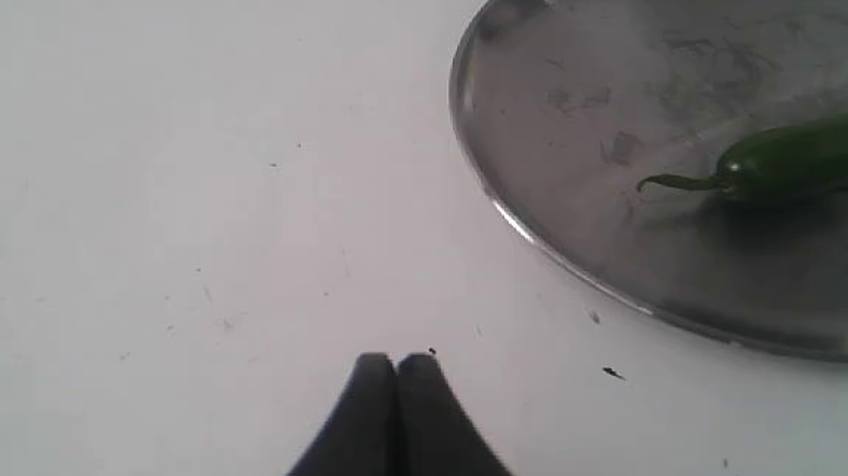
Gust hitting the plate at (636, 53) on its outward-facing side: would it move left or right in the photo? left
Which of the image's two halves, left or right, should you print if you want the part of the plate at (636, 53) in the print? right
